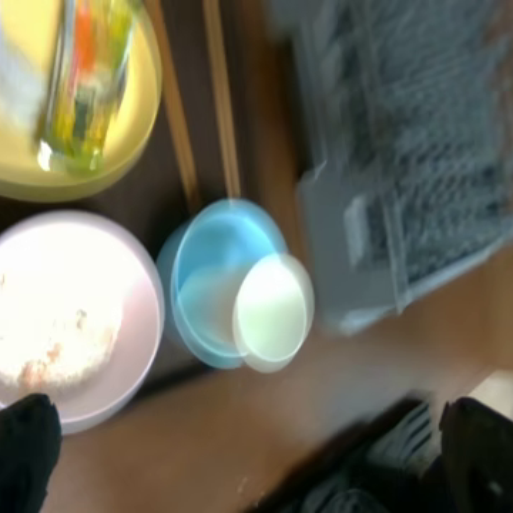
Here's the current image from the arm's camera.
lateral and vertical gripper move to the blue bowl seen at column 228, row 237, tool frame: left by 1.7 centimeters, down by 8.4 centimeters
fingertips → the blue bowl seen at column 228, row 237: 29.7 centimeters
